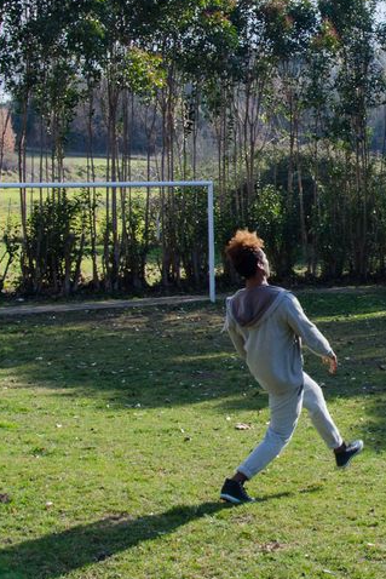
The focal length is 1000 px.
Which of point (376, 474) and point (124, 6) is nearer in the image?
point (376, 474)

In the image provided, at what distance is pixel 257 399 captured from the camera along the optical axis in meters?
9.45

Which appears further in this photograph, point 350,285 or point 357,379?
point 350,285

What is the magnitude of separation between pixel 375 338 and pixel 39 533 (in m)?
7.93

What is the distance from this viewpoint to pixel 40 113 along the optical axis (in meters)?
16.3

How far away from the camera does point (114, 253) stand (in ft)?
56.1

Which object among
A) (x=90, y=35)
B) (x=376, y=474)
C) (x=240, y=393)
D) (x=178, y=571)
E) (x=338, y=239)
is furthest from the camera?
(x=338, y=239)

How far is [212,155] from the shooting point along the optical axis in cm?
1831

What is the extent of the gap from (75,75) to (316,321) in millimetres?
5846

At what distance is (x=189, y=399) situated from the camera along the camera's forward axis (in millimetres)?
9448

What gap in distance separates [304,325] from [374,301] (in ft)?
34.7

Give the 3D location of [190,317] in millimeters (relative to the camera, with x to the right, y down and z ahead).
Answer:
(-36, 421, 14719)

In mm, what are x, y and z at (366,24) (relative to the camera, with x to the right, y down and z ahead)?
(3089, -4719, 17749)

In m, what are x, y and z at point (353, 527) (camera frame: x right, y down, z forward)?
(0.92, 1.36, 5.68)

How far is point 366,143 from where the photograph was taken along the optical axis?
18.2m

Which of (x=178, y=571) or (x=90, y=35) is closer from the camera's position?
(x=178, y=571)

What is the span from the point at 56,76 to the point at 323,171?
17.6 feet

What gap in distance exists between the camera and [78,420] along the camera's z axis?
8479mm

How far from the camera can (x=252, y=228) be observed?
17.7m

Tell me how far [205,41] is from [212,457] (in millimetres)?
11229

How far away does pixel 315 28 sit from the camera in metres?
17.8

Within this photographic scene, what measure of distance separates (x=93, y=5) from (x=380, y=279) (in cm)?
720

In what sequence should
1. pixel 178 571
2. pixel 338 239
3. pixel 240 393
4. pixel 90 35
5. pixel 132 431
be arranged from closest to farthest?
pixel 178 571, pixel 132 431, pixel 240 393, pixel 90 35, pixel 338 239
